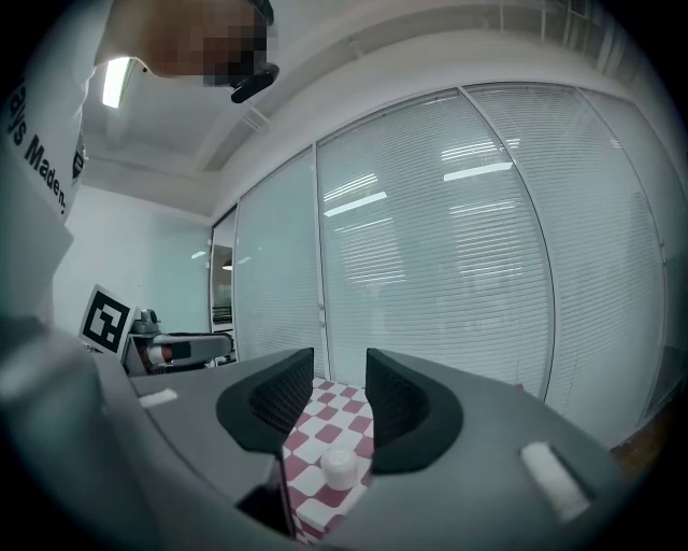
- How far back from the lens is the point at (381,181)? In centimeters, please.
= 84.2
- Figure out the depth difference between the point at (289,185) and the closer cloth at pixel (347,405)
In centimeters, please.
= 59.2
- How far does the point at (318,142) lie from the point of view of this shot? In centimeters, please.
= 113.6
